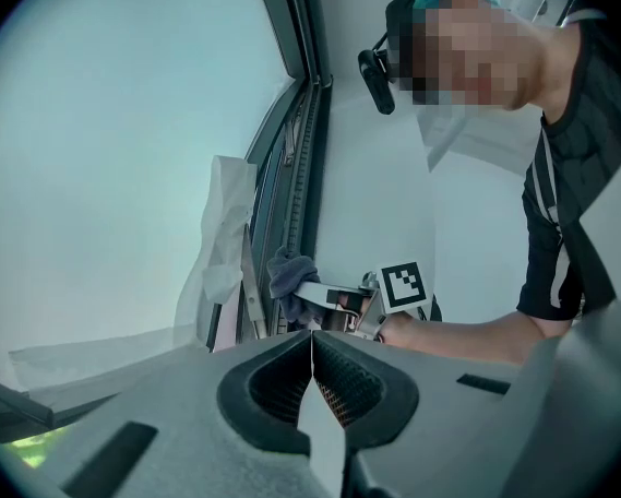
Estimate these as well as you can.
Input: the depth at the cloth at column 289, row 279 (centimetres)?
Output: The cloth at column 289, row 279 sits about 24.4 cm away.
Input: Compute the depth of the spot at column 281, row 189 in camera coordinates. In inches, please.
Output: Looks like 13.6 in.
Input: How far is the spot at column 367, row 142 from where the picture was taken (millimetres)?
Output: Around 361 mm.
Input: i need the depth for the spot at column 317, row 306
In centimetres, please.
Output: Around 24.2 cm.
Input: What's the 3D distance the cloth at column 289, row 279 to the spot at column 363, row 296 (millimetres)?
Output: About 110 mm, straight-line.
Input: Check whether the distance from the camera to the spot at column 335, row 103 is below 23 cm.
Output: No.
